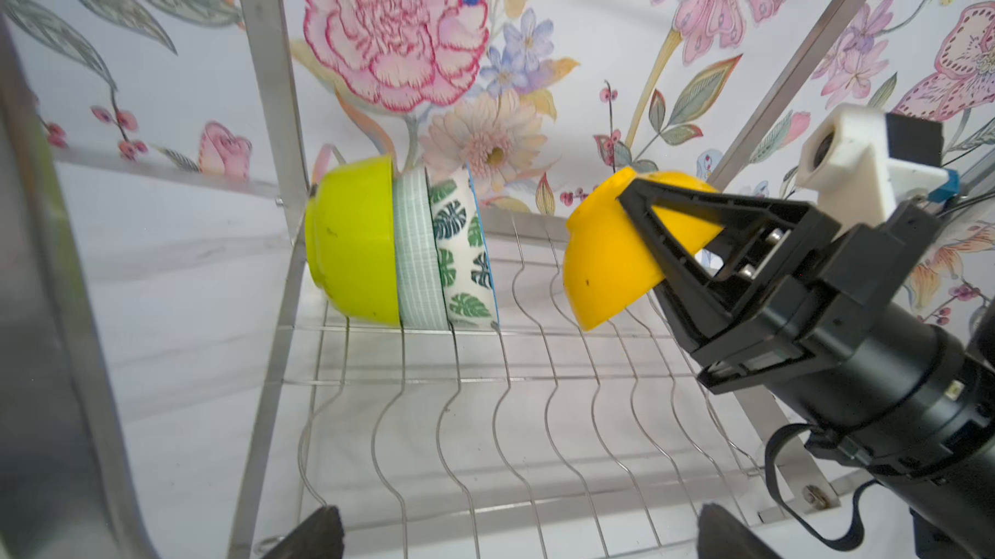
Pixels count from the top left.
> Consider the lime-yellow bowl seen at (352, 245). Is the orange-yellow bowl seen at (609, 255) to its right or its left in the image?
right
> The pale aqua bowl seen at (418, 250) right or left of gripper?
left
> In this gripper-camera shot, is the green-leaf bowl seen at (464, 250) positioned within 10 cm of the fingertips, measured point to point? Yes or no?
no
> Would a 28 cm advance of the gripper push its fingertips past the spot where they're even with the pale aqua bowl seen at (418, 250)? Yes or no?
yes
